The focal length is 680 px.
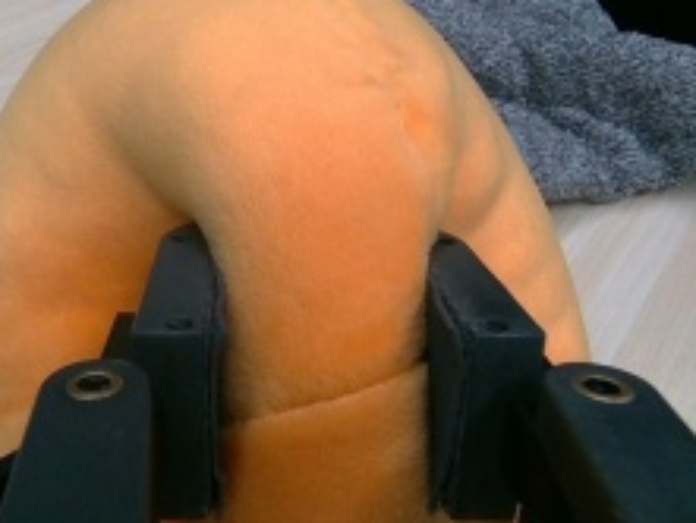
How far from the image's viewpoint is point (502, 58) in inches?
11.09

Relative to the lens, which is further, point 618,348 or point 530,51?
point 530,51

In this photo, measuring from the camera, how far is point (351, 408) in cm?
8.5

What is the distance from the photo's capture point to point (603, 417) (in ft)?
0.230

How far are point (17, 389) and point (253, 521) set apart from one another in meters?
0.053

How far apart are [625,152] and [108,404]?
26.5 centimetres

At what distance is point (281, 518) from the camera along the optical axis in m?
0.083

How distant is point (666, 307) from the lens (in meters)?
0.266

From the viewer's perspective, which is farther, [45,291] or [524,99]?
[524,99]

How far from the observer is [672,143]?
0.294 metres

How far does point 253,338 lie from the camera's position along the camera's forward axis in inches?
3.32

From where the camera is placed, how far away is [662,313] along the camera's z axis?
0.865 ft

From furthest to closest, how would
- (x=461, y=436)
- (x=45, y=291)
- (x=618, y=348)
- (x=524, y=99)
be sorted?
(x=524, y=99) → (x=618, y=348) → (x=45, y=291) → (x=461, y=436)

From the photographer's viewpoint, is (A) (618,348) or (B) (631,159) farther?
(B) (631,159)

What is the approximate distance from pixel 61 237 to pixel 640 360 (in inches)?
8.14

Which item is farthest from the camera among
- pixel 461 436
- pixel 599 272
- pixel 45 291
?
pixel 599 272

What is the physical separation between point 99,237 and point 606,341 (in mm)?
196

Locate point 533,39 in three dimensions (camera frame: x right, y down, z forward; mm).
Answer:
(73, -90, 286)

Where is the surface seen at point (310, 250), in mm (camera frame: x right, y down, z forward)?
(-5, -1, 84)

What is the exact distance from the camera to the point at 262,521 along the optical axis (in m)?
0.083

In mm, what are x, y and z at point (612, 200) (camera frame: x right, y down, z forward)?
(104, -25, 291)

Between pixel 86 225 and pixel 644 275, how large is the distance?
0.230 metres
